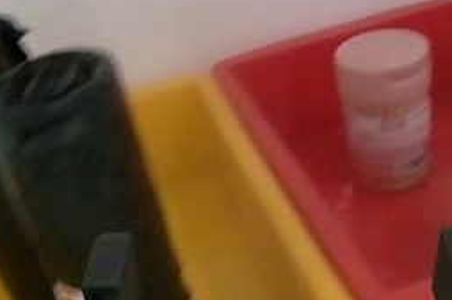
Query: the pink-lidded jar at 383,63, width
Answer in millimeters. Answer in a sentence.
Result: Measured across, the pink-lidded jar at 383,63 comes to 47 millimeters.
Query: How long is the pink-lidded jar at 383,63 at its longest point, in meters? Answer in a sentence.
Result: Taking its longest dimension, the pink-lidded jar at 383,63 measures about 0.09 meters.
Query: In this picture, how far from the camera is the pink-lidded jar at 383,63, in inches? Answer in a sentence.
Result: The pink-lidded jar at 383,63 appears at a camera distance of 14 inches.
